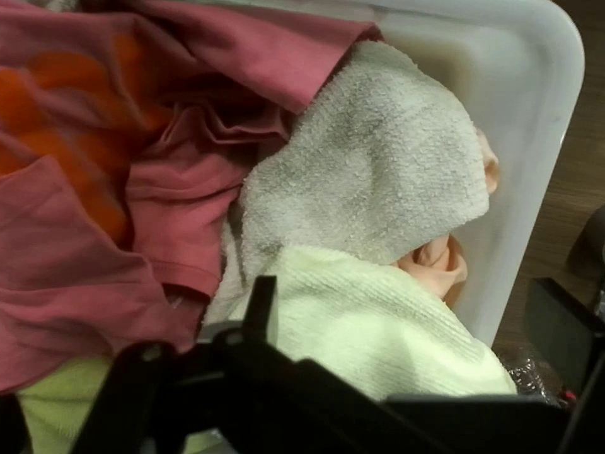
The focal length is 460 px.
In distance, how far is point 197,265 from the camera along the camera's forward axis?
0.271 metres

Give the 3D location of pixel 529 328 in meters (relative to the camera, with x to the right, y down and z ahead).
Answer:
(0.078, 0.035, 0.156)

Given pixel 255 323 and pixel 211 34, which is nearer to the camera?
pixel 255 323

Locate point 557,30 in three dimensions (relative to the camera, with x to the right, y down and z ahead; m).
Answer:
(0.112, -0.086, 0.201)

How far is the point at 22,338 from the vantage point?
0.796 ft

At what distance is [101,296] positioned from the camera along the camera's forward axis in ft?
0.783

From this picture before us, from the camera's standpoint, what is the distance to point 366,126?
245mm

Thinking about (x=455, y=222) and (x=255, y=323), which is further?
(x=455, y=222)

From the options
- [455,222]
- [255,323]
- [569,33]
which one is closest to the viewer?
[255,323]

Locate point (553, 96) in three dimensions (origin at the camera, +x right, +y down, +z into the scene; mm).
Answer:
(118, -61, 214)

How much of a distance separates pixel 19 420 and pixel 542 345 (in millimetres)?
792

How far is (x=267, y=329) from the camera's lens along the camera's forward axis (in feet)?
0.415

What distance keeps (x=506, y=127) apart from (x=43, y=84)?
226 millimetres

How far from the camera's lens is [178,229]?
0.880ft

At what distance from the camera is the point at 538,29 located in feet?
0.676

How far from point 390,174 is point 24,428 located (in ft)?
2.426

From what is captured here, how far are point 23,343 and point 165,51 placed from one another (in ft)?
0.549

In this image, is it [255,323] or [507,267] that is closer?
[255,323]

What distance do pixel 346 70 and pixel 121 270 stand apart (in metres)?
0.154

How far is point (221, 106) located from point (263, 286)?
15.2 cm

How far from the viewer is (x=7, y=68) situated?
20.9 centimetres

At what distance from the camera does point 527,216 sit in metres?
0.235

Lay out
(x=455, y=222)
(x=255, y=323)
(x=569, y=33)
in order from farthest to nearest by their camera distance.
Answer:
(x=455, y=222)
(x=569, y=33)
(x=255, y=323)
